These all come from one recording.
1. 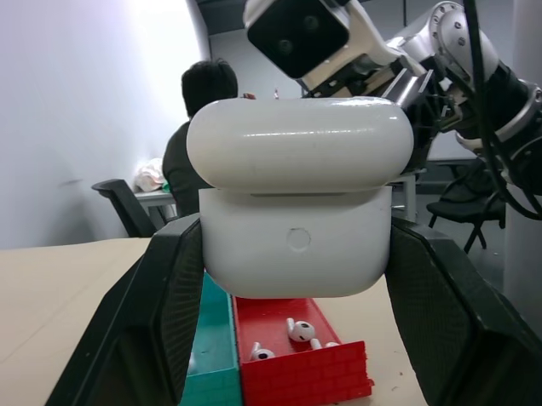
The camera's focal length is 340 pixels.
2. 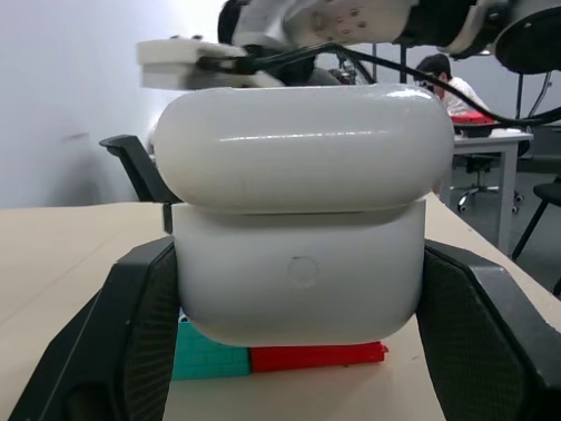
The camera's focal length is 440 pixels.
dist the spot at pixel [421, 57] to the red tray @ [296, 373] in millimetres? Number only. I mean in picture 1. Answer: 212
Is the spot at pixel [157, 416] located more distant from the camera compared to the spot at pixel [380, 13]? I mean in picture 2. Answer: no
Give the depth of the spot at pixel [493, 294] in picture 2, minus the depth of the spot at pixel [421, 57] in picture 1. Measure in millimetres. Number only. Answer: -145
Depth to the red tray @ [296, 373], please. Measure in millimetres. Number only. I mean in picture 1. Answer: 196
